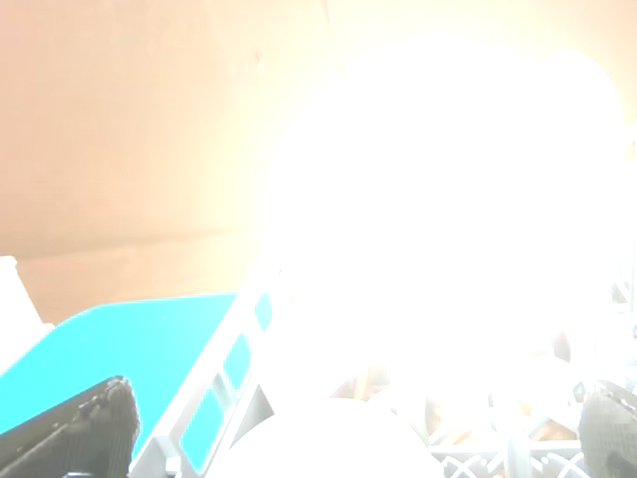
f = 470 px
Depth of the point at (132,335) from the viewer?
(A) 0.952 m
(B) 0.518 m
(B) 0.518 m
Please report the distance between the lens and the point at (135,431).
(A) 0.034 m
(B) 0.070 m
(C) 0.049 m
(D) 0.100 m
(D) 0.100 m
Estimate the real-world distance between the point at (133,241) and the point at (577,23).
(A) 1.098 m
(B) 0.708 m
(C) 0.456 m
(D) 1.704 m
(B) 0.708 m
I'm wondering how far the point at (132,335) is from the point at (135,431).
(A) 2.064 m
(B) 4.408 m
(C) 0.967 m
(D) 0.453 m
(D) 0.453 m
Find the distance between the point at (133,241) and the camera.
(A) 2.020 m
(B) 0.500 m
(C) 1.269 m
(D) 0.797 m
(D) 0.797 m
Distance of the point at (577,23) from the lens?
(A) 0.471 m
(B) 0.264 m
(A) 0.471 m
